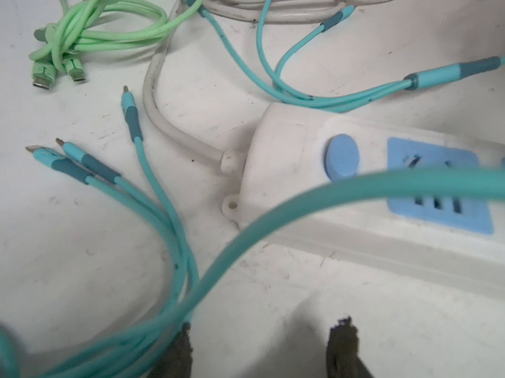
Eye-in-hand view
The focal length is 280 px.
After mirroring the image horizontally, which of the two has the larger x coordinate, the power strip near (x=290, y=147) or the free socket near (x=463, y=216)?
the power strip
If the free socket near (x=463, y=216) tows the power strip near (x=290, y=147) behind it, which way is the pair heading in the image, left or right?
right
